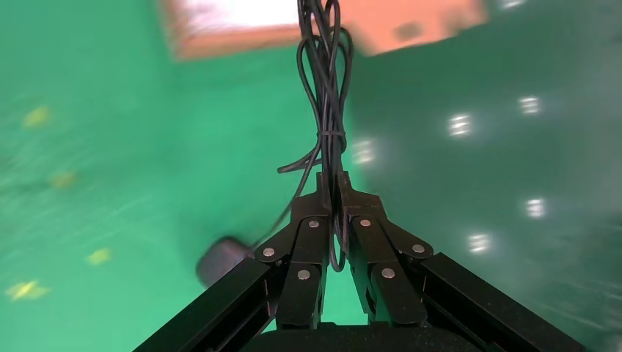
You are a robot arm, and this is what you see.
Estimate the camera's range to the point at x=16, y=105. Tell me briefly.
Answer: Measured from the camera, the point at x=16, y=105 is 265 mm away.
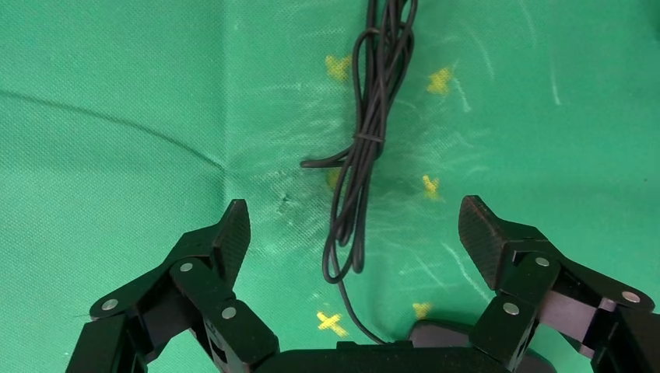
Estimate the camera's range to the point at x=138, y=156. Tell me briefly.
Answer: Measured from the camera, the point at x=138, y=156 is 165 mm away.
